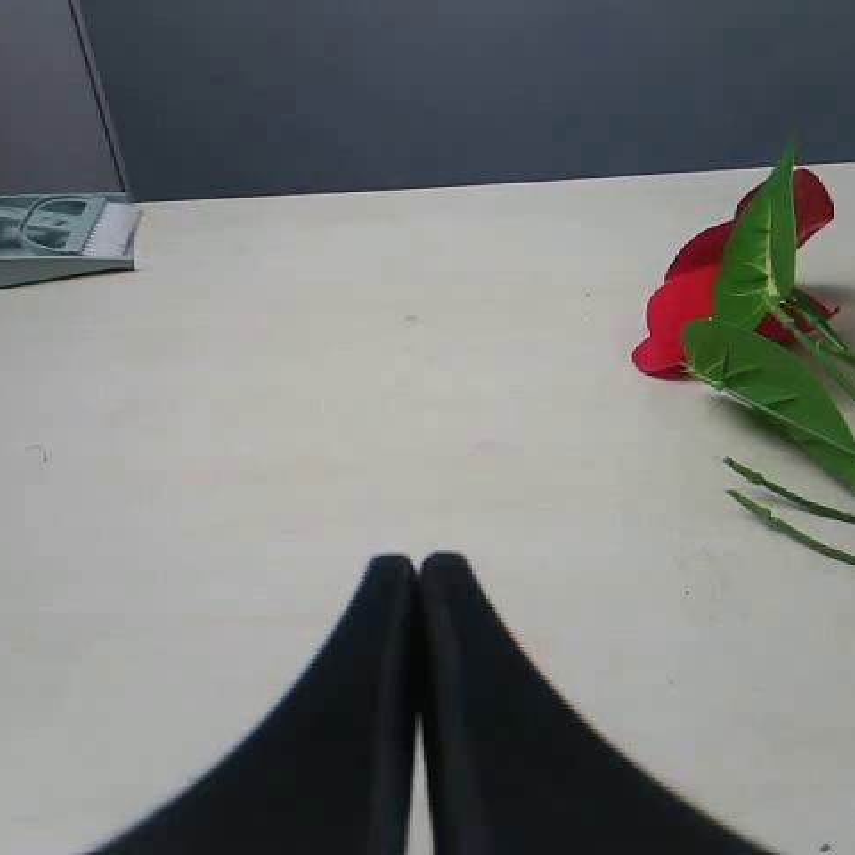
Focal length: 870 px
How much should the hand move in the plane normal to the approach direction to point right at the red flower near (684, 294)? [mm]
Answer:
right by 138mm, down by 39mm
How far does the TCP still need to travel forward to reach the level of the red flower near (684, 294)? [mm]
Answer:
approx. 328mm
